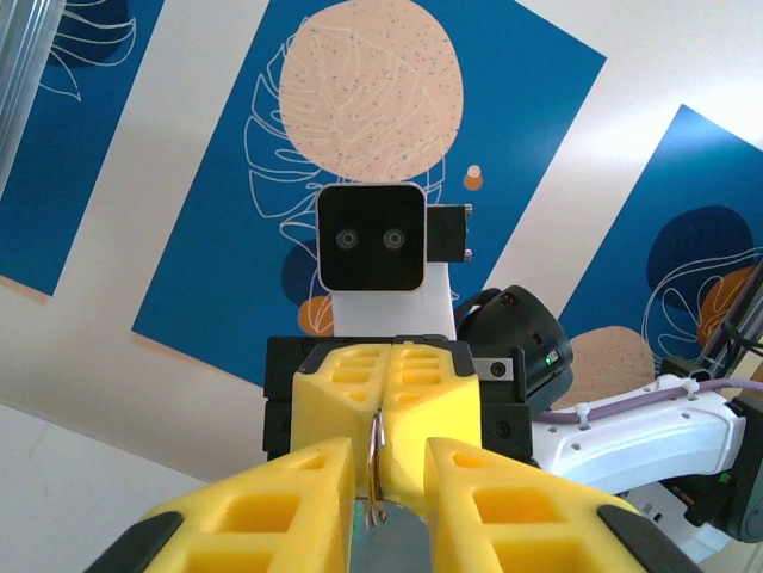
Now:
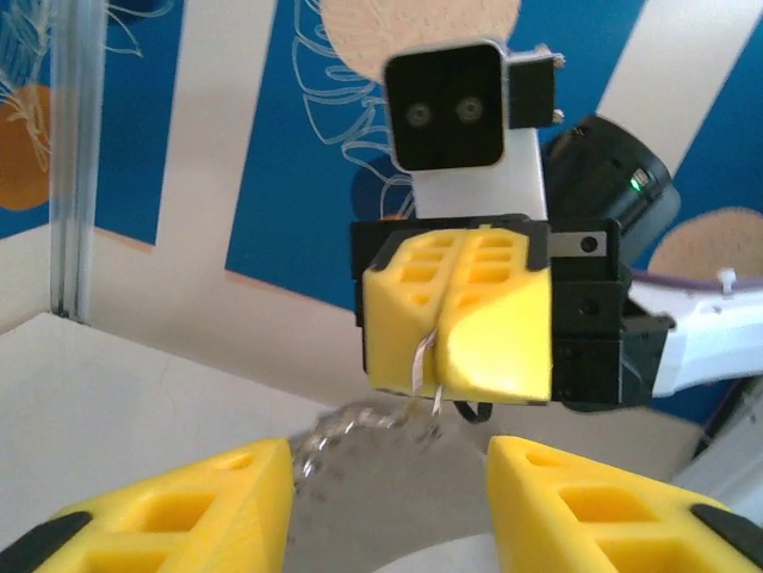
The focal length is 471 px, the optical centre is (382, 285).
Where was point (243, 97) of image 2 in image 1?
[185, 160]
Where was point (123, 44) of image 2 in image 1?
[61, 85]
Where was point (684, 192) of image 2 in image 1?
[580, 311]
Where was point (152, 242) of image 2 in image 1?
[48, 293]
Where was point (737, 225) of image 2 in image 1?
[621, 341]
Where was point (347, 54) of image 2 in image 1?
[298, 138]
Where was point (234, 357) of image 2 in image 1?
[123, 429]
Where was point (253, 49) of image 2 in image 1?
[204, 117]
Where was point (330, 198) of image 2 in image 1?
[260, 272]
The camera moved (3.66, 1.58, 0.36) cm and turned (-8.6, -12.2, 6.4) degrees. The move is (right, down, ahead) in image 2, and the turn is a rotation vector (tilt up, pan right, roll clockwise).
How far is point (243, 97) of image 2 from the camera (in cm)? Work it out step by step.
Match in image 1: (185, 160)
Lens distortion: small
With the camera's turn undone = (185, 160) rotated by (8.6, 12.2, -6.4) degrees = (272, 109)
Disparity in x = 272 - 243 = 29 px
Pixels from centre = 272 - 382 = -110 px
Depth = (focal length × move right - pixels from centre × move ahead) / disparity = (471 × 3.66 - (-110) × 0.36) / 29 = (1723.86 - (-39.6)) / 29 = 1763.46 / 29 = 60.8 cm
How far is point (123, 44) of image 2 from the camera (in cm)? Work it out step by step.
Match in image 1: (61, 85)
Lens distortion: small
With the camera's turn undone = (61, 85) rotated by (8.6, 12.2, -6.4) degrees = (153, 57)
Disparity in x = 153 - 123 = 30 px
Pixels from centre = 153 - 382 = -229 px
Depth = (focal length × move right - pixels from centre × move ahead) / disparity = (471 × 3.66 - (-229) × 0.36) / 30 = (1723.86 - (-82.44)) / 30 = 1806.3 / 30 = 60.2 cm
